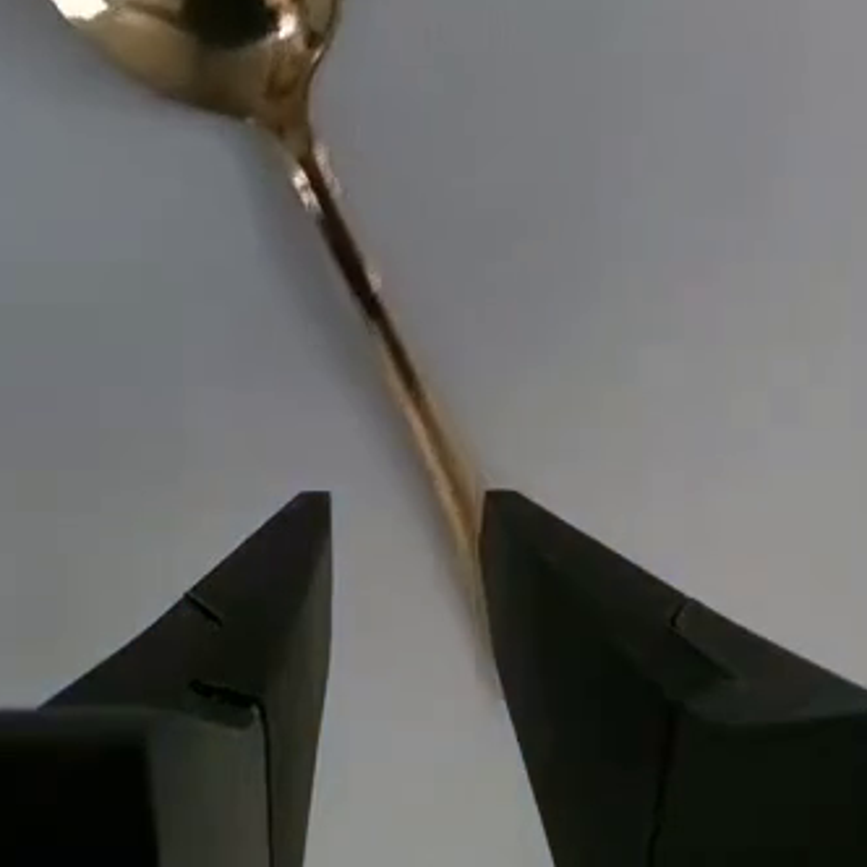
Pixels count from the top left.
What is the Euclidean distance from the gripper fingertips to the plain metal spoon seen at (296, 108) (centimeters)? about 6 cm
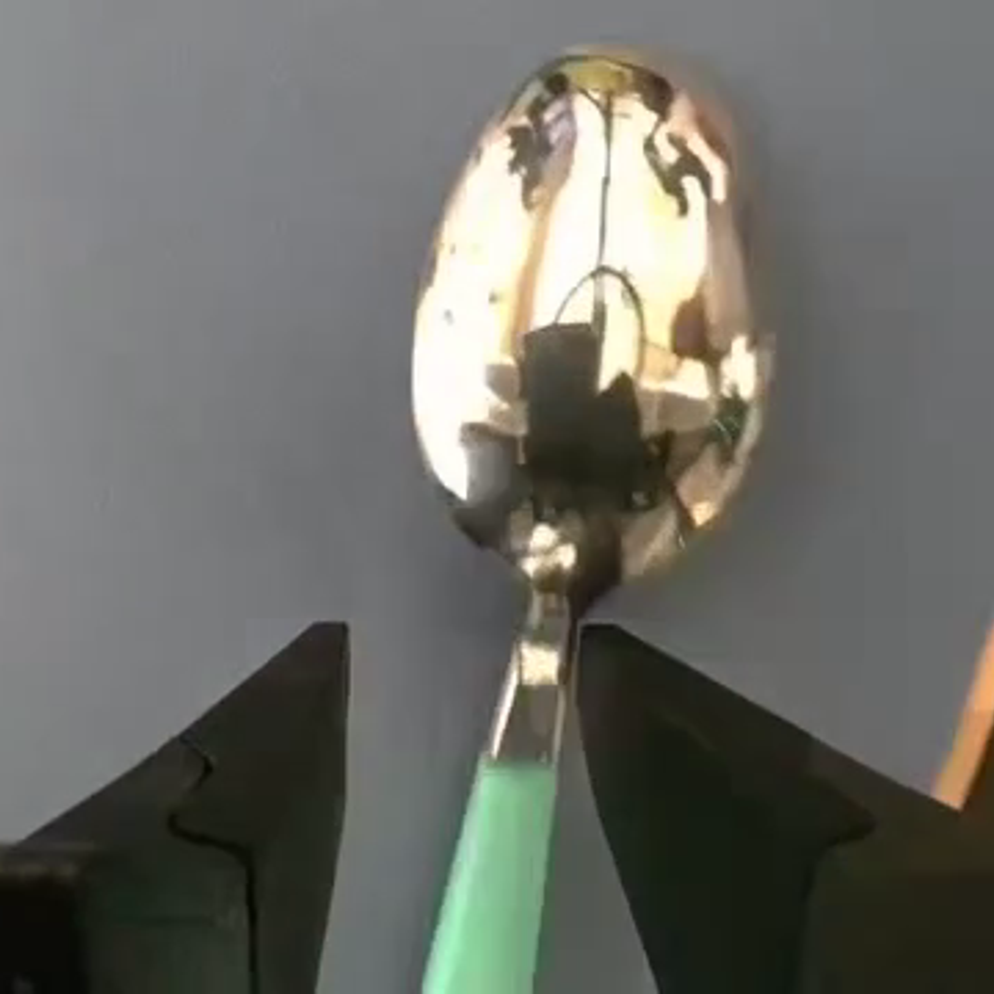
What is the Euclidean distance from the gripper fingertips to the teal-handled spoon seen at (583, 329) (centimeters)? about 4 cm
